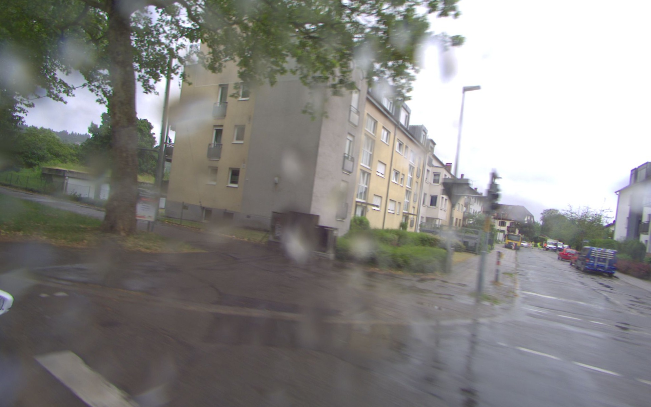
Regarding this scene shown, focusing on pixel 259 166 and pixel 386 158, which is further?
pixel 386 158

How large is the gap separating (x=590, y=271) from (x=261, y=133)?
2864 centimetres

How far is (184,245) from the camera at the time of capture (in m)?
9.22

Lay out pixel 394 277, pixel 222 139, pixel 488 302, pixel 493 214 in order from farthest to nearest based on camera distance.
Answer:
pixel 222 139, pixel 394 277, pixel 493 214, pixel 488 302

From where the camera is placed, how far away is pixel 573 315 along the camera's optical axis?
851 centimetres

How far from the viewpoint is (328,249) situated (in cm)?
1130

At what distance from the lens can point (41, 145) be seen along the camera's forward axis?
136 feet

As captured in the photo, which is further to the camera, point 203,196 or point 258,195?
point 203,196

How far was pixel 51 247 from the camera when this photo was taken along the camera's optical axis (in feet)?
22.3

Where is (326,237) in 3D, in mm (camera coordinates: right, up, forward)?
(-35, -828, 11399)

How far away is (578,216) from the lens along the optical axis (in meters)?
75.4

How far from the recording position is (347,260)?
37.6ft

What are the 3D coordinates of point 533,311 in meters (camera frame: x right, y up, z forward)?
(5.20, -2.40, 8.41)

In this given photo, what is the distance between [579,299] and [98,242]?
47.4 feet

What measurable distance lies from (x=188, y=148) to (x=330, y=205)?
12213 millimetres

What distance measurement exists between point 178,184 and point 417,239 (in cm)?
1776

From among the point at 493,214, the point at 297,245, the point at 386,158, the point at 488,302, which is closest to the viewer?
the point at 488,302

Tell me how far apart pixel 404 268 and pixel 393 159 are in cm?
1974

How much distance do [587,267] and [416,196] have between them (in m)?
16.7

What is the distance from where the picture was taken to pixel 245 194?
19.3 m

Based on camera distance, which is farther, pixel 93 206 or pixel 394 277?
pixel 93 206

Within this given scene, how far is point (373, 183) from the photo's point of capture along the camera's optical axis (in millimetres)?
26671

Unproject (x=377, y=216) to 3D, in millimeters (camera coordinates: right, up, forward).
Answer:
(4228, -352, 28225)
